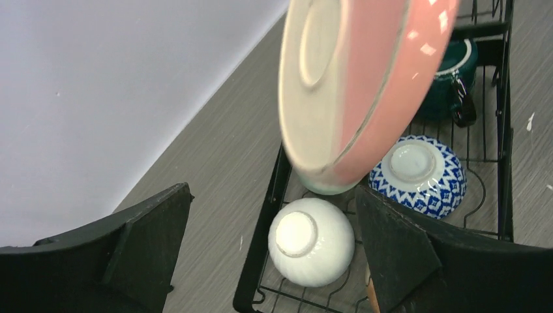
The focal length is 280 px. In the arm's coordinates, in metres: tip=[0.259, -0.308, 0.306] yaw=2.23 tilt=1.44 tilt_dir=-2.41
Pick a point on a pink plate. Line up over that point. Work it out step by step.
Pink plate: at (332, 77)
Where the gripper would land: (367, 274)
Error right in the image ≈ 0.040 m (measured in the arm's xy plane; from this camera angle, the point appears left of the landing spot)
Error up in the image ≈ 0.074 m
Image right, in the arm's axes = (cos(yaw), sin(yaw)) = (cos(2.23), sin(2.23)) = (-0.612, 0.790)
Image up, in the arm's axes = (-sin(yaw), cos(yaw)) = (-0.790, -0.612)
Move = error right × image right + error up × image up = 0.040 × (-0.612, 0.790) + 0.074 × (-0.790, -0.612) = (-0.083, -0.014) m
New position = tip + move = (0.259, -0.308) + (-0.083, -0.014) = (0.176, -0.322) m
Distance to move = √((-0.083)² + (-0.014)²) = 0.084 m
Lined up before moving (within 0.02 m)? 0.084 ≥ 0.02, so no
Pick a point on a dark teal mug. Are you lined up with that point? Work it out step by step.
Dark teal mug: at (448, 104)
Where the gripper would land: (367, 274)
Error right in the image ≈ 0.144 m
Error up in the image ≈ 0.179 m
Image right, in the arm's axes = (cos(yaw), sin(yaw)) = (cos(2.23), sin(2.23)) = (-0.612, 0.790)
Image up, in the arm's axes = (-sin(yaw), cos(yaw)) = (-0.790, -0.612)
Move = error right × image right + error up × image up = 0.144 × (-0.612, 0.790) + 0.179 × (-0.790, -0.612) = (-0.230, 0.004) m
New position = tip + move = (0.259, -0.308) + (-0.230, 0.004) = (0.029, -0.304) m
Distance to move = √((-0.230)² + 0.004²) = 0.230 m
Lined up (within 0.02 m)? 0.230 ≥ 0.02, so no
